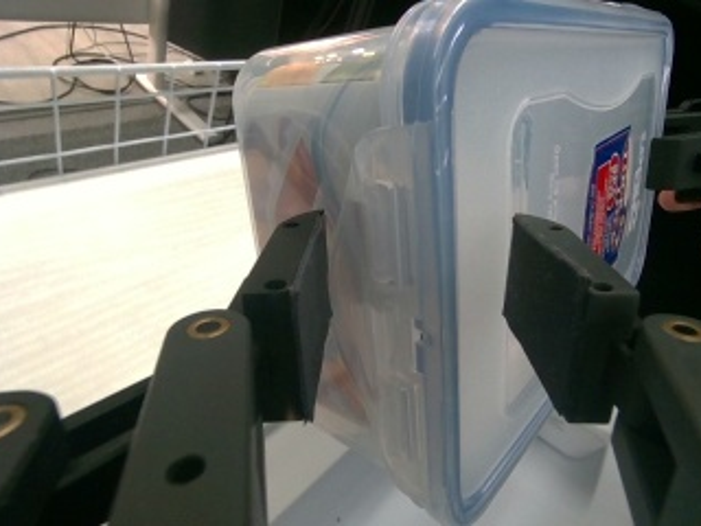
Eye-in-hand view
Prompt: Depth estimate for the container at pixel (472, 198), please. (in mm)
Response: 117

Prompt: please estimate depth for the spot at (421, 165)
(in mm)
Response: 100

